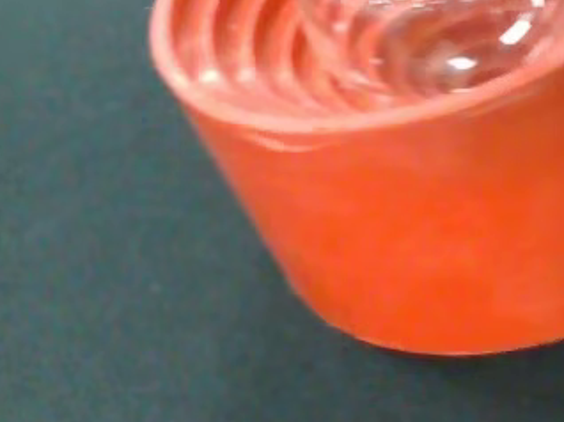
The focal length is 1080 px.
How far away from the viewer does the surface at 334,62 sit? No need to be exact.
Approximately 18 centimetres.
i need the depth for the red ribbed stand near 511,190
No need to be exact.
Looks like 14 centimetres.
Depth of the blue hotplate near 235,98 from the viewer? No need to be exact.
I don't see any blue hotplate in this image.
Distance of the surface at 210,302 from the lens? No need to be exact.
The depth is 20 centimetres.
